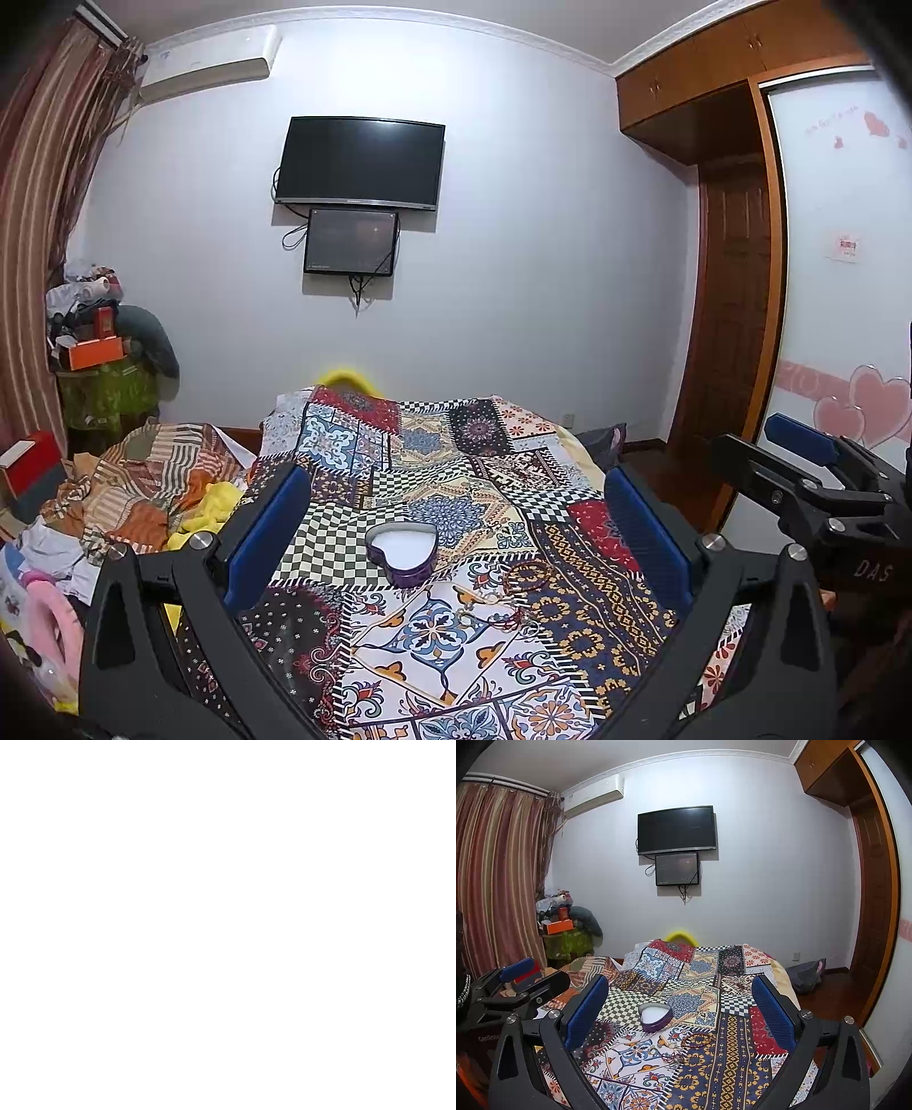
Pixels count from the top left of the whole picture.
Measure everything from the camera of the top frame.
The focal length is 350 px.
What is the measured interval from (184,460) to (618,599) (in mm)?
1113

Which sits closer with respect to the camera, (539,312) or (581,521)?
(581,521)

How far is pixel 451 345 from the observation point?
1.680 meters

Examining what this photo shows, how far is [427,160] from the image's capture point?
138.2cm

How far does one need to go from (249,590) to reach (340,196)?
155.8 cm

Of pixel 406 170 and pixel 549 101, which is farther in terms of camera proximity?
pixel 549 101

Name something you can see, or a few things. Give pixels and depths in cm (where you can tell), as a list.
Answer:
- patterned bedspread [570, 638]: 24.2 cm
- dark red bead bracelet [529, 573]
- purple heart-shaped box [402, 551]: 41.5 cm
- TV [359, 163]: 131.1 cm
- wooden wardrobe [735, 319]: 157.0 cm
- cluttered stand [97, 354]

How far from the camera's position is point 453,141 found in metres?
1.442

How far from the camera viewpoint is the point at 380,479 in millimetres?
683

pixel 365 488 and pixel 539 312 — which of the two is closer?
pixel 365 488

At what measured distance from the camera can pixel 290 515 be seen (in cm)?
9.3

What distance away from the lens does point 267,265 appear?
1.381 meters

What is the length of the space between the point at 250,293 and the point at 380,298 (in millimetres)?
620

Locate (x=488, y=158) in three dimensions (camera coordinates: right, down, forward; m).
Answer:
(0.150, -1.021, 1.499)

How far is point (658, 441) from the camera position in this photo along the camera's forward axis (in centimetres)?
217.0

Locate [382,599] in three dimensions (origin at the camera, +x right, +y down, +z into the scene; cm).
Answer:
(-9.1, 28.2, 34.8)

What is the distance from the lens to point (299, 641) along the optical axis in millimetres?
253

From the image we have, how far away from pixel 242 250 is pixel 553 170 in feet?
5.222
